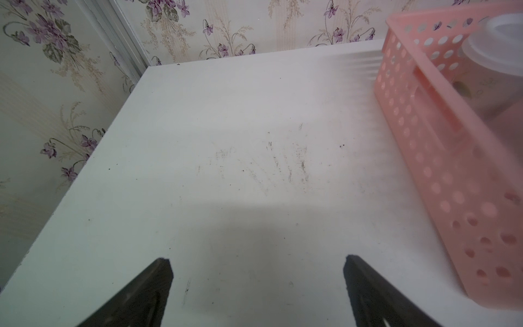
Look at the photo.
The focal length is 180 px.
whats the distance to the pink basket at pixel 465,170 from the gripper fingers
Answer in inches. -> 5.8 in
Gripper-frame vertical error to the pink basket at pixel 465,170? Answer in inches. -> up by 1.1 in
